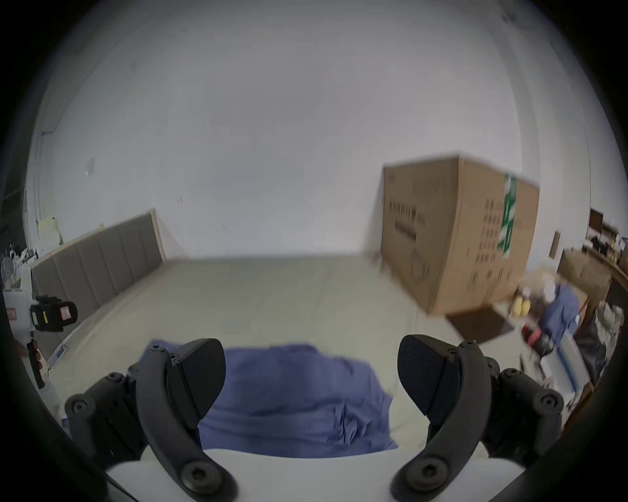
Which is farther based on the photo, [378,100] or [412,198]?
[378,100]

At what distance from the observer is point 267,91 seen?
74.3cm

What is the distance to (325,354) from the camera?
432 millimetres

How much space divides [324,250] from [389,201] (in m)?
0.456

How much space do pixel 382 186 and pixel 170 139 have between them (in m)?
1.363

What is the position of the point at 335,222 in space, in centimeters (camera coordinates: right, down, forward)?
(11.6, -16.2, 101.8)

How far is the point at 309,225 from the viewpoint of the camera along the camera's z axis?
1027 millimetres

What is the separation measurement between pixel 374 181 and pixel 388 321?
72.8 centimetres

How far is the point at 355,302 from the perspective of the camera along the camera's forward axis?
2.075 feet

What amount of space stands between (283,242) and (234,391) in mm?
836

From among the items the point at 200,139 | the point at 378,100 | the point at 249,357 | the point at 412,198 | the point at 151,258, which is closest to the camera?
the point at 249,357

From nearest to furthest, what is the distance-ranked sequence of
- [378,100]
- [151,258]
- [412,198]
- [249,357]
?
[249,357] < [412,198] < [378,100] < [151,258]

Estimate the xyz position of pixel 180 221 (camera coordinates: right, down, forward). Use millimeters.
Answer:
(-888, -201, 1022)

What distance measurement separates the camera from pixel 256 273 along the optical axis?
0.869 meters

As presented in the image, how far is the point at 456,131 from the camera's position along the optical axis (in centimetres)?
76.1

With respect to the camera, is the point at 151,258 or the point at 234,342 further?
the point at 151,258

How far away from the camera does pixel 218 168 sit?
911 millimetres

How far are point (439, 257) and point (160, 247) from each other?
5.254 ft

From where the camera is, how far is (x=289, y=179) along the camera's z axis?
0.937 metres

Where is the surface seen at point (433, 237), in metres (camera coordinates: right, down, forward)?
(0.380, -0.045, 0.512)

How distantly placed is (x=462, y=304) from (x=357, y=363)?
17.32 inches

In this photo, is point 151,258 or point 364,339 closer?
point 364,339

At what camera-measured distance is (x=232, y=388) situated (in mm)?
318
